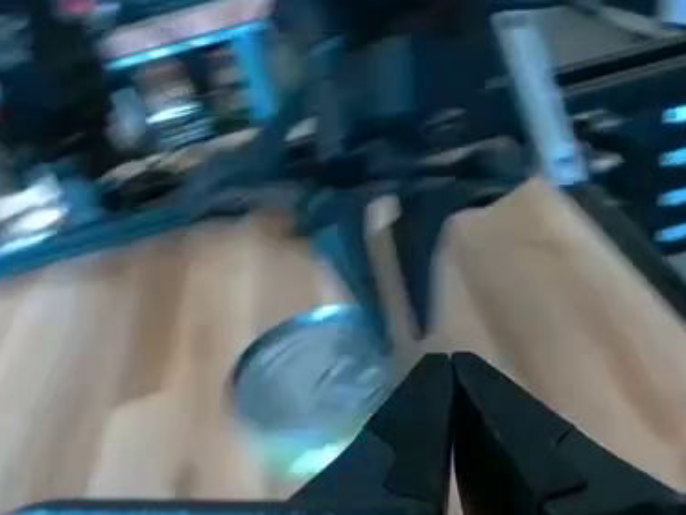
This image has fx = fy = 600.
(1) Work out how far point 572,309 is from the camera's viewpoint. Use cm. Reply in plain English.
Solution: The distance between the lens and point 572,309 is 32.0 cm.
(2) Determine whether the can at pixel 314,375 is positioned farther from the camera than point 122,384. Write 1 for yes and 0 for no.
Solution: 0
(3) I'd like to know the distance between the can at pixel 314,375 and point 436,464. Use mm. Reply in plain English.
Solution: The distance from the can at pixel 314,375 to point 436,464 is 259 mm.
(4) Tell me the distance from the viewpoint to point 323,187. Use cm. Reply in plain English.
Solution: Relative to the camera, point 323,187 sits at a depth of 29.0 cm.
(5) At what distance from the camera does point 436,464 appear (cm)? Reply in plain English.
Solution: Point 436,464 sits 6.4 cm from the camera.
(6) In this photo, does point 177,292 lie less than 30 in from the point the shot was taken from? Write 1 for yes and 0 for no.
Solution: 1
